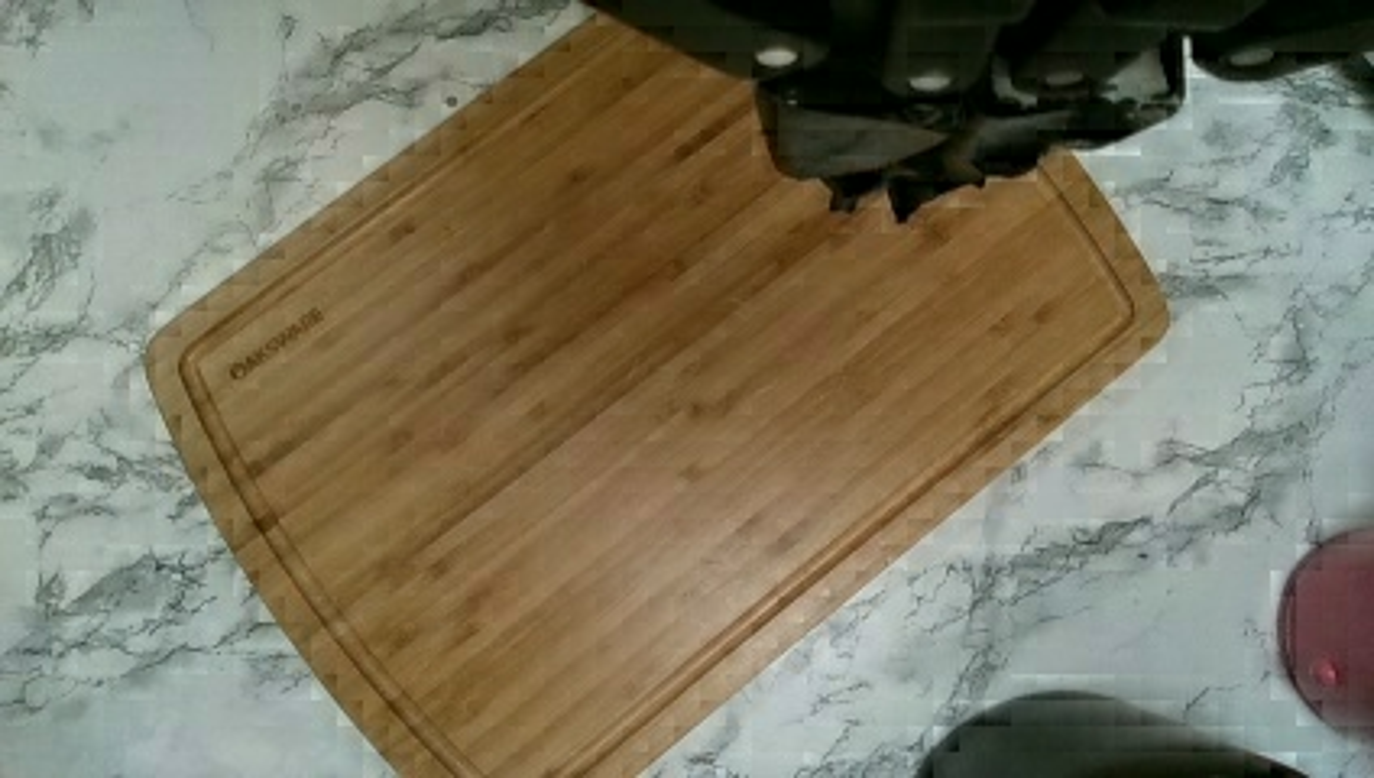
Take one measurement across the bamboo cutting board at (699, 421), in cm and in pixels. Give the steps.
Real size ≈ 29.7 cm
Edges: (463, 107), (837, 604)
Size in pixels = √((837 - 463)² + (604 - 107)²) = 622 px
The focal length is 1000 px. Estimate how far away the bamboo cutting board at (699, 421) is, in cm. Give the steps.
Distance = focal length · real size / size in pixels = 1000 · 29.7 / 622 = 47.7 cm
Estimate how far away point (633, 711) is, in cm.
44.4
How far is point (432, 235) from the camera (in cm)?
47.8
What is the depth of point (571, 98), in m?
0.489
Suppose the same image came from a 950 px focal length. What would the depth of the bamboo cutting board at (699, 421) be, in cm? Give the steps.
Distance = focal length · real size / size in pixels = 950 · 29.7 / 622 = 45.4 cm
